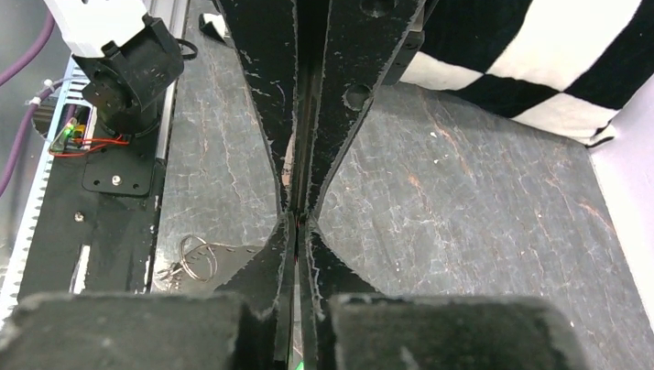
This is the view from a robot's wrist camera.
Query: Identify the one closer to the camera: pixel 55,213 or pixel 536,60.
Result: Pixel 55,213.
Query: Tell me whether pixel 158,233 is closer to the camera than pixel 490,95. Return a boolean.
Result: True
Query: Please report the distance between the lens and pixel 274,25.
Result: Approx. 3.9 inches.
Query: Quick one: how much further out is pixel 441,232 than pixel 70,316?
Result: Approx. 20.5 inches.
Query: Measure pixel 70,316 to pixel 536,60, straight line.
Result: Approx. 24.2 inches.
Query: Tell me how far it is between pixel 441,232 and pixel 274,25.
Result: Approx. 19.5 inches.
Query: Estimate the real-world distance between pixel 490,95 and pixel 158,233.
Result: Approx. 20.0 inches.
